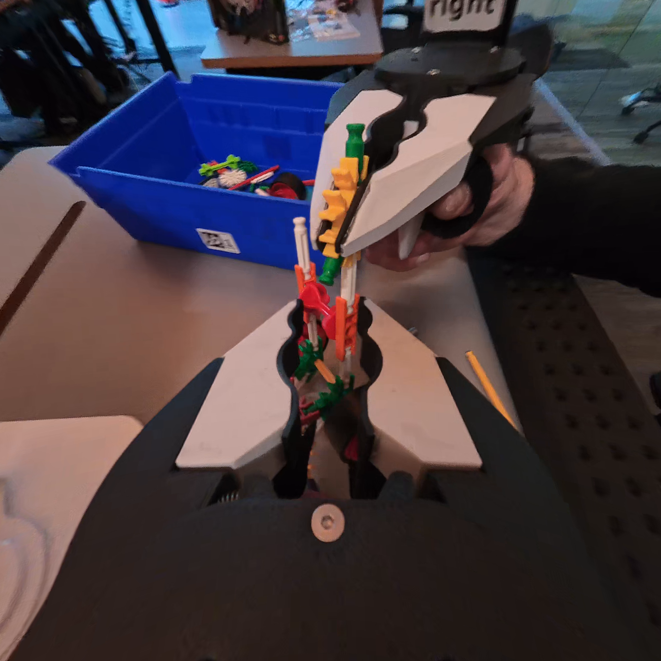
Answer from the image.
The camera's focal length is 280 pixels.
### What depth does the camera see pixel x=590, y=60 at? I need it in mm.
2509 millimeters.

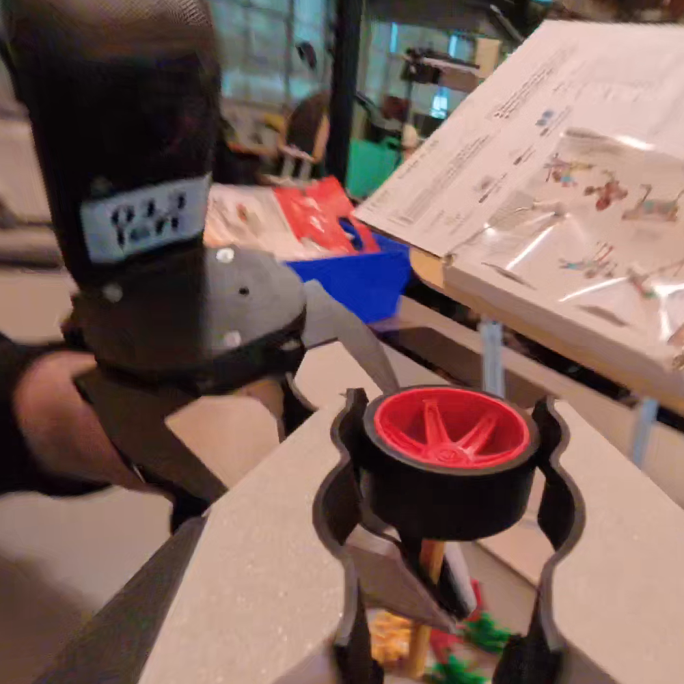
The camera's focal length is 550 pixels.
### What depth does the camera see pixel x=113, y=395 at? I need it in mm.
180 millimeters.

